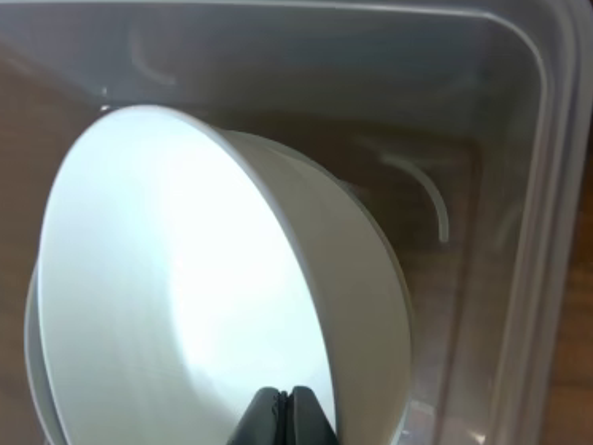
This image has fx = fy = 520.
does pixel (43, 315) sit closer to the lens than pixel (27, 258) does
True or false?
True.
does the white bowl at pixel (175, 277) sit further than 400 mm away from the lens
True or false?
False.
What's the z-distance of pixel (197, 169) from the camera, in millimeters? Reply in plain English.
Pixel (197, 169) sits about 141 mm away.
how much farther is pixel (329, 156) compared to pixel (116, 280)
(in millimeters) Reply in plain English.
Depth difference is 31 mm.
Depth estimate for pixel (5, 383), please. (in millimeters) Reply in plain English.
Estimated at 230 mm.
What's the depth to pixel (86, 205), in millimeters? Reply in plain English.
Roughly 146 mm from the viewpoint.
